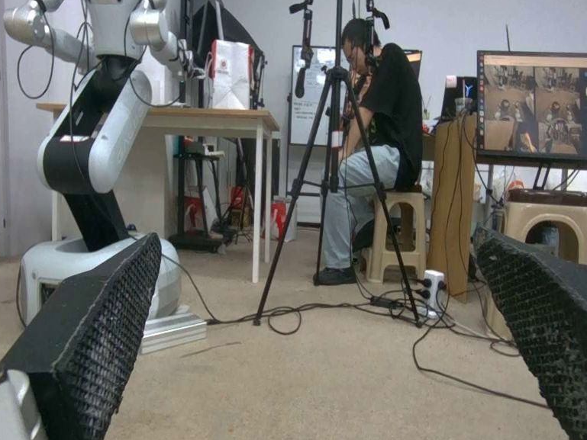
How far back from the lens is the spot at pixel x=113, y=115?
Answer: 129.3 centimeters.
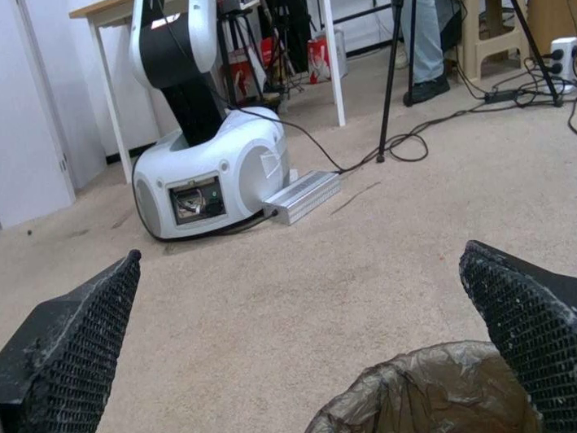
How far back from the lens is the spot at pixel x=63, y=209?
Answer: 203.6 centimeters.
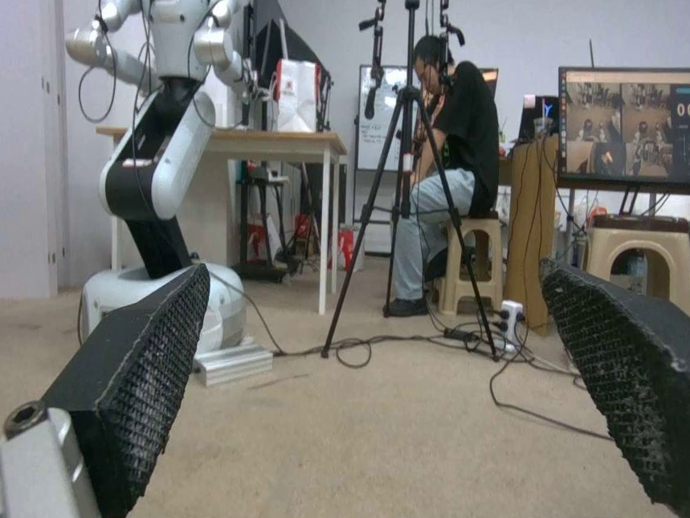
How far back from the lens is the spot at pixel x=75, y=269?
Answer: 239.4 centimeters.
